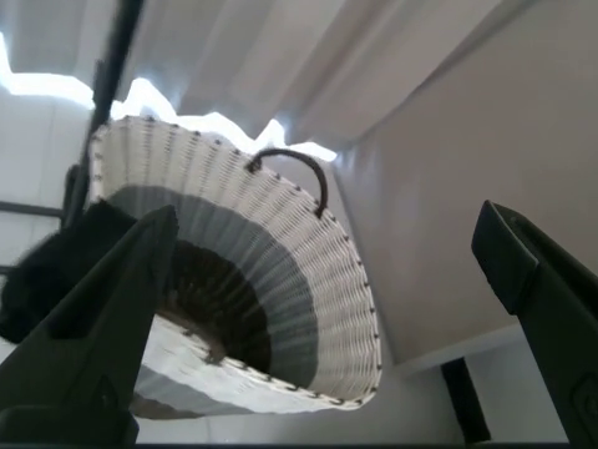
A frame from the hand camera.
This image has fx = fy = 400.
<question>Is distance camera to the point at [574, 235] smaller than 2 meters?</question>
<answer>Yes.</answer>
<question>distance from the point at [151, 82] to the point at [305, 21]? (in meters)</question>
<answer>0.452 meters.</answer>
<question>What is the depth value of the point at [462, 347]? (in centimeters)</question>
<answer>114.2 centimeters.</answer>
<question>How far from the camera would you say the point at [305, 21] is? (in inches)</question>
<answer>40.4 inches.</answer>
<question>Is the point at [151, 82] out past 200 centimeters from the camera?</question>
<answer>No.</answer>
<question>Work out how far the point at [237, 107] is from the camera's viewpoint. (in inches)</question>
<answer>48.3 inches.</answer>
